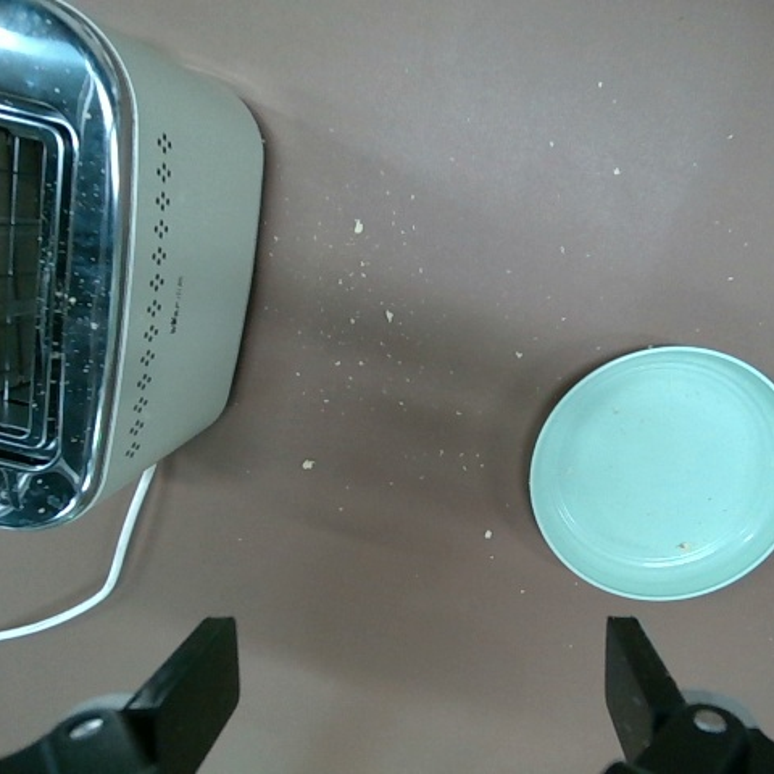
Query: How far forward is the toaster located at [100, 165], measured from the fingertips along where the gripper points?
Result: 10.9 cm
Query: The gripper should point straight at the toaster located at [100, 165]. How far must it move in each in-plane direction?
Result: left by 14.2 cm / up by 14.9 cm
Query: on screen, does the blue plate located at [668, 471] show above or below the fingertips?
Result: above
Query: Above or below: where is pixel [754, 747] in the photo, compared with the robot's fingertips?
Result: below
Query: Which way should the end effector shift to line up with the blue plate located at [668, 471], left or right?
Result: right
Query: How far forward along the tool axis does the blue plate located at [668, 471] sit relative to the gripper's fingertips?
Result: 30.4 cm
